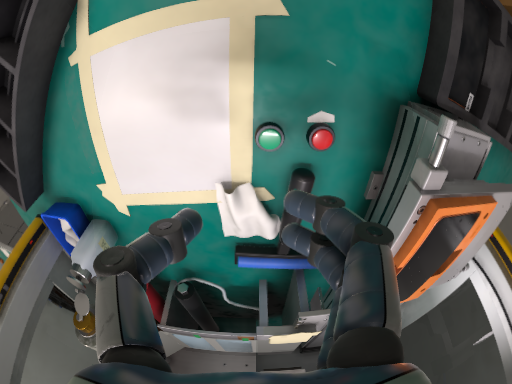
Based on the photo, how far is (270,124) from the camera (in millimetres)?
195

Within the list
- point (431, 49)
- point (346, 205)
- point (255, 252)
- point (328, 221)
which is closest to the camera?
point (328, 221)

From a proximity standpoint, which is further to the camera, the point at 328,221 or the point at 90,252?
the point at 90,252

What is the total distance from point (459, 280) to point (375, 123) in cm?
52.0

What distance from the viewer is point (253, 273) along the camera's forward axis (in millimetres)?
375

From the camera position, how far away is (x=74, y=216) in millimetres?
254

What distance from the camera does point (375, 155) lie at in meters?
0.222

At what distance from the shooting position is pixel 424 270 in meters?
0.151

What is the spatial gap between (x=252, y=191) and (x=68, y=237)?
1.272 feet

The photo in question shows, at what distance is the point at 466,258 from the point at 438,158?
23.1 cm

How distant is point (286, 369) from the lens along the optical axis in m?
0.270

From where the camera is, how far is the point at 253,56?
161 millimetres

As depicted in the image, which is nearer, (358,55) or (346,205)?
(358,55)

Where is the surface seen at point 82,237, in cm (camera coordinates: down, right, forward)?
(7.5, -28.5, 25.4)

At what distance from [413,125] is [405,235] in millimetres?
116

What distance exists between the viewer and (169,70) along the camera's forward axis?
165 mm

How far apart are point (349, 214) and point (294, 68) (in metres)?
0.149

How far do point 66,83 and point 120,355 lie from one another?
0.949 ft

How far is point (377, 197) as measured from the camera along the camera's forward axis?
248 mm

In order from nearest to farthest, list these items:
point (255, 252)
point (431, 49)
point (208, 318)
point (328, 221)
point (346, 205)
point (328, 221), point (431, 49), point (346, 205), point (255, 252), point (208, 318)

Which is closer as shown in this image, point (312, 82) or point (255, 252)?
point (312, 82)

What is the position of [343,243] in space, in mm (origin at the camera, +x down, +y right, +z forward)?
(22, 37, 81)

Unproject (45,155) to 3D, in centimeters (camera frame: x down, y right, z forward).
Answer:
(-5.9, -34.1, 21.1)
